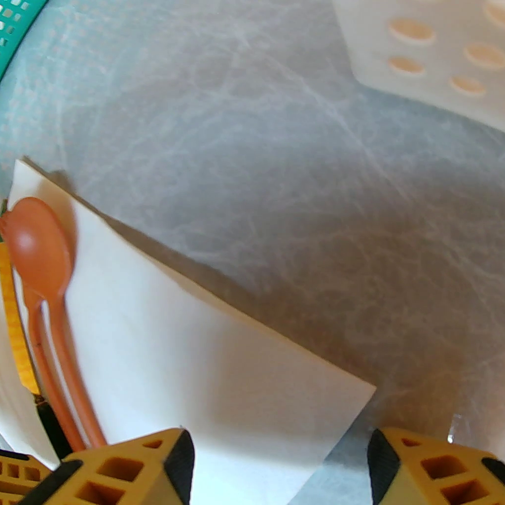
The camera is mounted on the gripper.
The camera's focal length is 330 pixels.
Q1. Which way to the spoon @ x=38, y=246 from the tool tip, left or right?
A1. Hmm, left.

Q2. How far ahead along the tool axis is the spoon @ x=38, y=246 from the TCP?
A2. It's 1.6 in.

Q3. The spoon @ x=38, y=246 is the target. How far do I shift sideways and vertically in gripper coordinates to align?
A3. You'd move 3.8 in left and 1.8 in up.

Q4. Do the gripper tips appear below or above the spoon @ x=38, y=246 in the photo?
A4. In the photo, the gripper tips are below the spoon @ x=38, y=246.

